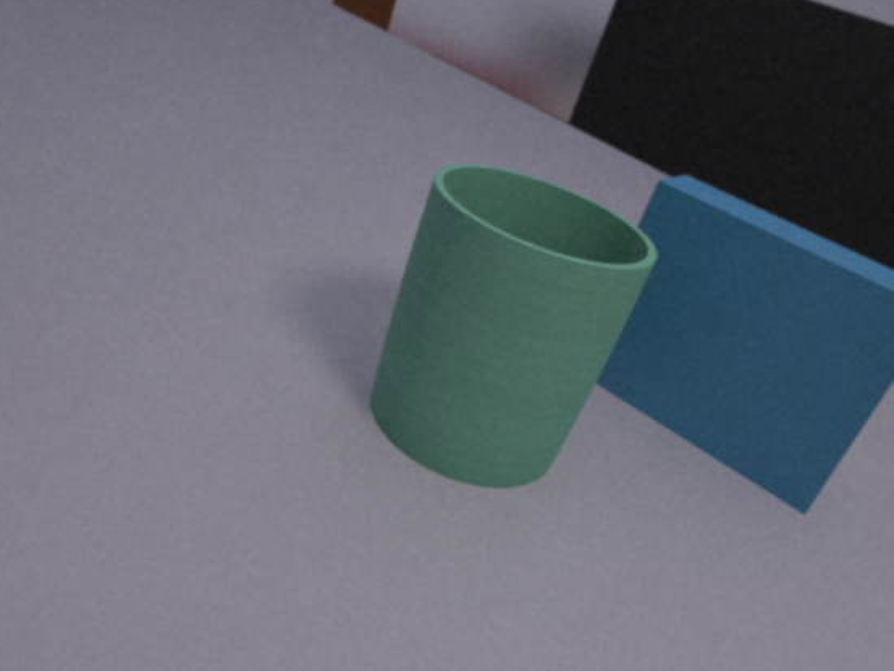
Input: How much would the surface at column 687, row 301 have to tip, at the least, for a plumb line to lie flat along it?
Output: 0 degrees
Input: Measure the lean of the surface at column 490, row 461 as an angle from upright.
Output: 3 degrees
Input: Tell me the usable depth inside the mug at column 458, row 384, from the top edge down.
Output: 0.088 m
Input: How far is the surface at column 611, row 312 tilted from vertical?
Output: 1 degree
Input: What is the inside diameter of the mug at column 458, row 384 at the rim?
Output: 0.075 m
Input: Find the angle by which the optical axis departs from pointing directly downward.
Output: 63 degrees
